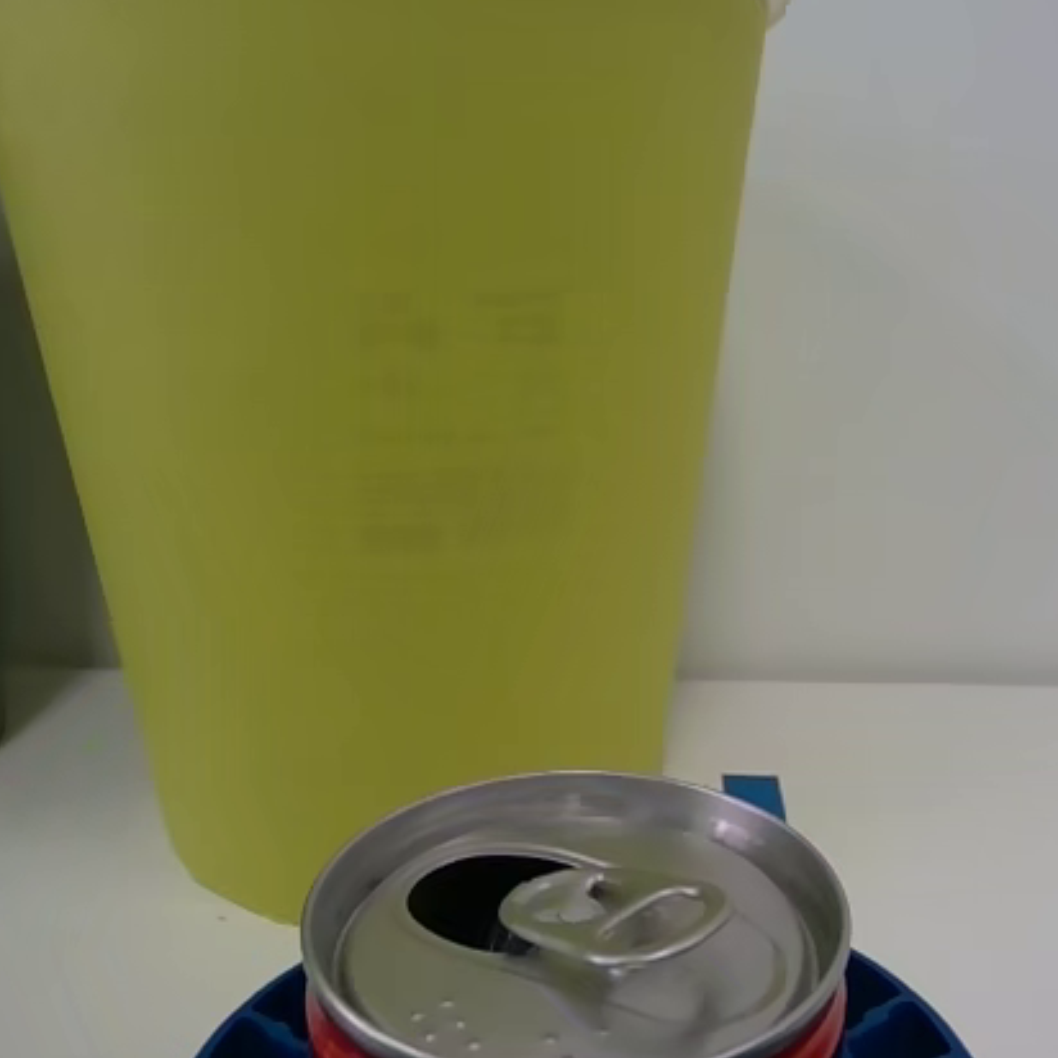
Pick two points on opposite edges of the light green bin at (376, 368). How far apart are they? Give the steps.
Physical span ~ 16.9 cm
Edges: (52, 392), (712, 392)
Span in pixels = 712 - 52 = 660 px
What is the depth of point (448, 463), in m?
0.223
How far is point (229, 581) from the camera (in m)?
0.234
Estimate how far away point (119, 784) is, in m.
0.339
